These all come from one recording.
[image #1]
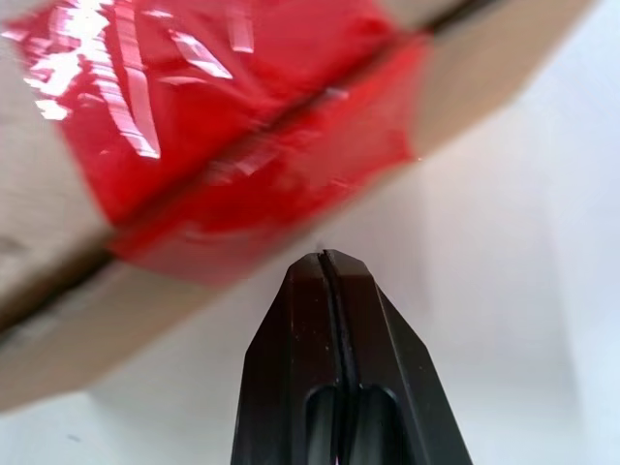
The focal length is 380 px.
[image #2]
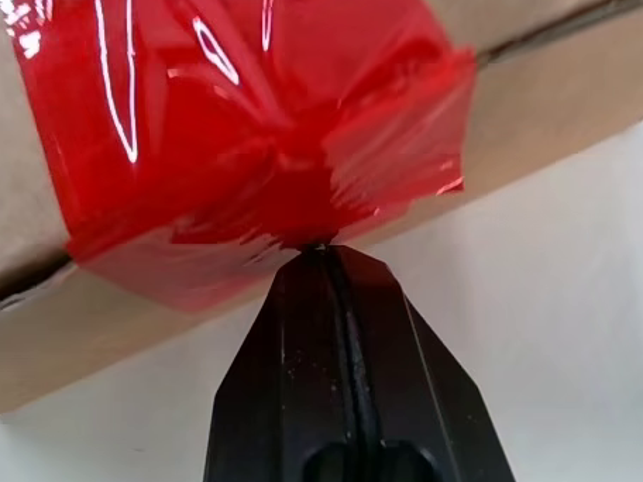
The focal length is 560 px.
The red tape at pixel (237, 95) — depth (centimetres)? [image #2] 5.7 centimetres
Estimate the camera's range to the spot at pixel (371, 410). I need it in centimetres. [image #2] 6.1 centimetres
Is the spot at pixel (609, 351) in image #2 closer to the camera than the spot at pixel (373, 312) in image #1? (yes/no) No
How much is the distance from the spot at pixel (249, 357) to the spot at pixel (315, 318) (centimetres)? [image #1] 1.3 centimetres
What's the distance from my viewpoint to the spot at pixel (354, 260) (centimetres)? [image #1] 7.9 centimetres
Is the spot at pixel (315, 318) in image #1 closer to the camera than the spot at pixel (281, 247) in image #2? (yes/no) Yes
